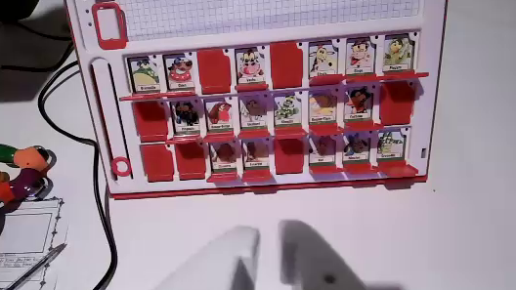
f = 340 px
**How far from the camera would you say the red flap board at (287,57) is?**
~28.8 centimeters

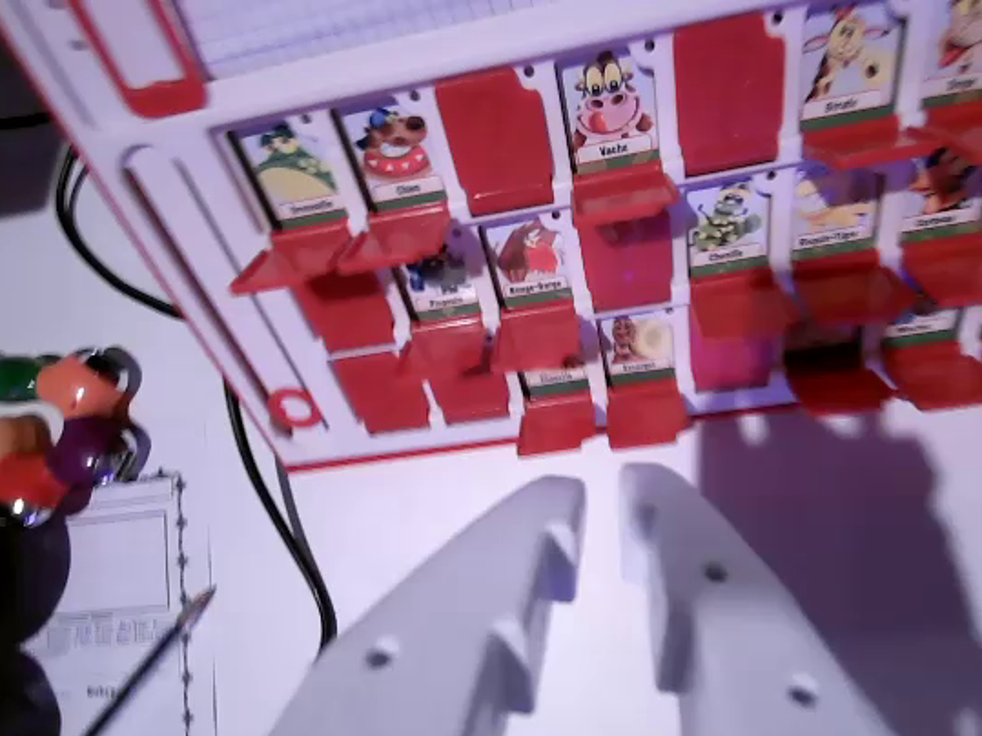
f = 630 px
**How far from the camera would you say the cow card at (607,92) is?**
~16.9 centimeters

